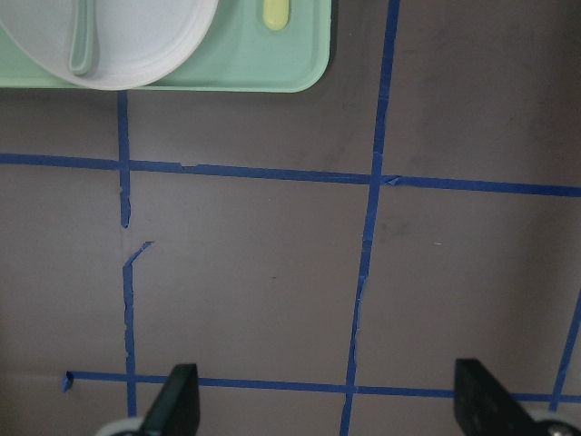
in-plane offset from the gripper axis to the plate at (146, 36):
left by 14.5 cm and up by 19.8 cm
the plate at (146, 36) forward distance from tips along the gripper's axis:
23.7 cm
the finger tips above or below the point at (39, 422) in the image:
above
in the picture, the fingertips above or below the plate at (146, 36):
below
